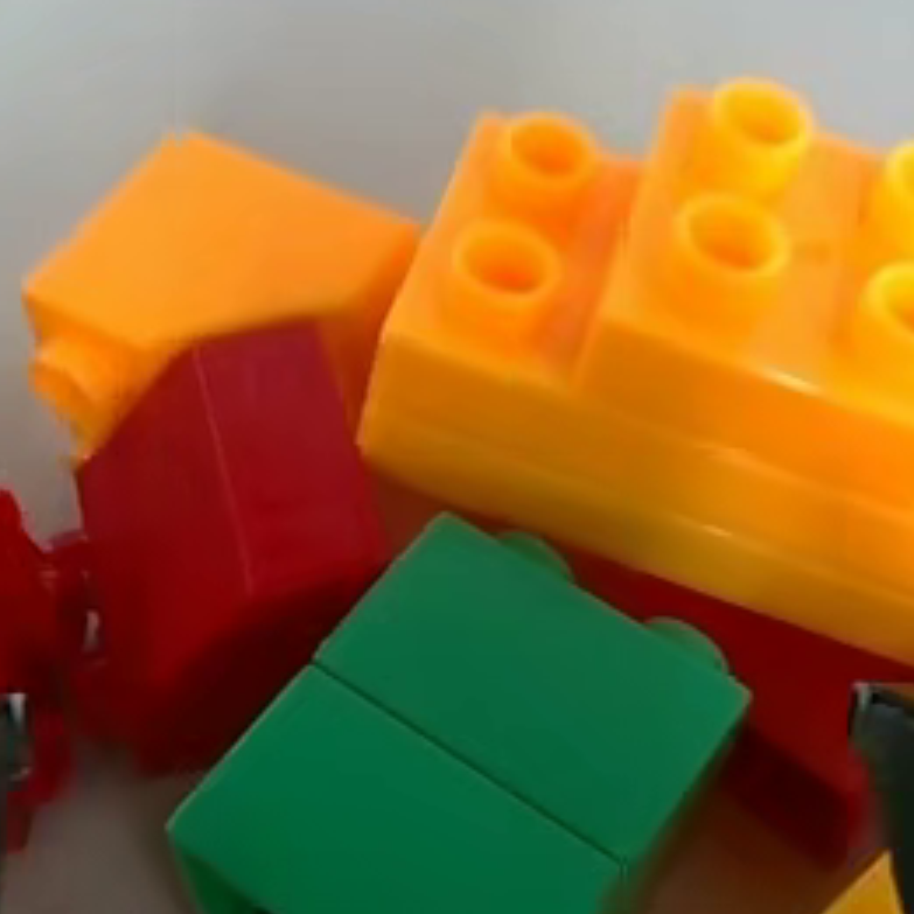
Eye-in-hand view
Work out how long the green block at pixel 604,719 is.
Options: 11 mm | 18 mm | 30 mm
30 mm
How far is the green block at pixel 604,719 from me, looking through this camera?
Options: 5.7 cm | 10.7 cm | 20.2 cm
10.7 cm
